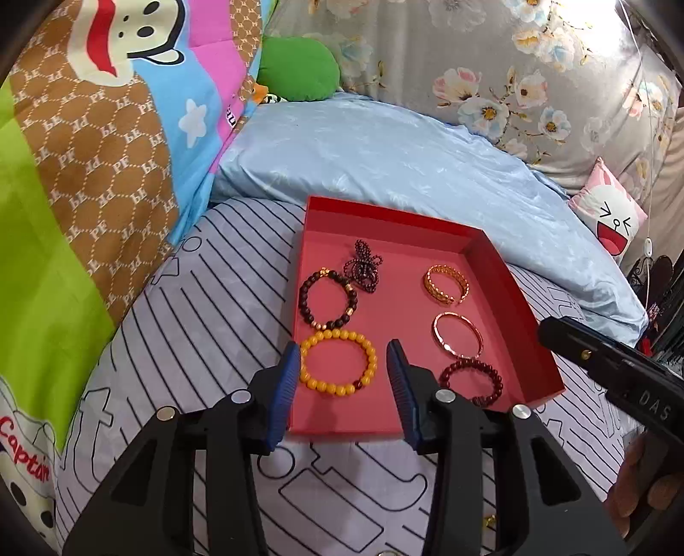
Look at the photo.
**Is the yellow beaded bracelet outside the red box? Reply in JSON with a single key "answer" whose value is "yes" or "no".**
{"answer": "no"}

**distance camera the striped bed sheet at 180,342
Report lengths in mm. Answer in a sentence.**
It's roughly 181 mm from the lens.

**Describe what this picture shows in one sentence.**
A black gripper reaches toward an open red box holding several bracelets and a bundle of dark beads, with colourful and patterned fabrics around it.

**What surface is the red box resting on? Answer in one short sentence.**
It rests on a pale sheet with dark stripes and cartoon line drawings.

